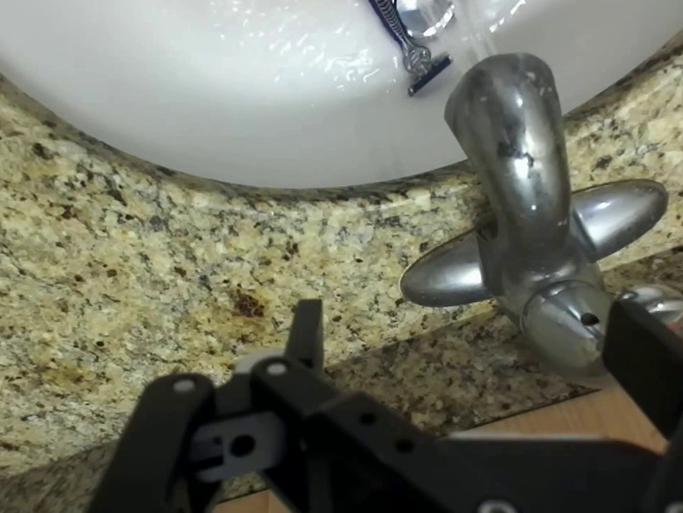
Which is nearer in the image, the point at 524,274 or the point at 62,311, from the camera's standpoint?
the point at 524,274

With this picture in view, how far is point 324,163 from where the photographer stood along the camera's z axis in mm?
314

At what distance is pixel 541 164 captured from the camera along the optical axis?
19.4 cm

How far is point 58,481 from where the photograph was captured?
418 millimetres

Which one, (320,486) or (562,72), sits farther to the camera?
(562,72)

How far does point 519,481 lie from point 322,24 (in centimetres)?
35.0

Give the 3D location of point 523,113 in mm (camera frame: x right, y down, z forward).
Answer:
(66, -52, 186)

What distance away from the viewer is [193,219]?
296 mm

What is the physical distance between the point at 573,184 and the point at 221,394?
24.3 cm

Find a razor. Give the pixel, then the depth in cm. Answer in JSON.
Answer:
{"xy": [417, 56], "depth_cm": 38.1}

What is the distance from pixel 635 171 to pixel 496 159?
0.14 m

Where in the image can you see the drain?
(422, 16)

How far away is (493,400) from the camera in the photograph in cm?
30.0

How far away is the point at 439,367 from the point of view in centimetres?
33.4

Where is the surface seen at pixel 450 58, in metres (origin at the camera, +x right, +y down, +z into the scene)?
(0.080, -0.144, 0.377)

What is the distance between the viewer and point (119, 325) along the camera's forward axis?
1.137 feet

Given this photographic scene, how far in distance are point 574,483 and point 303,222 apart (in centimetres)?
23.1

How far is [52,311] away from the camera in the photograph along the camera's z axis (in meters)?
0.34

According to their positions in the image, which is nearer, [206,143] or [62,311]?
[206,143]
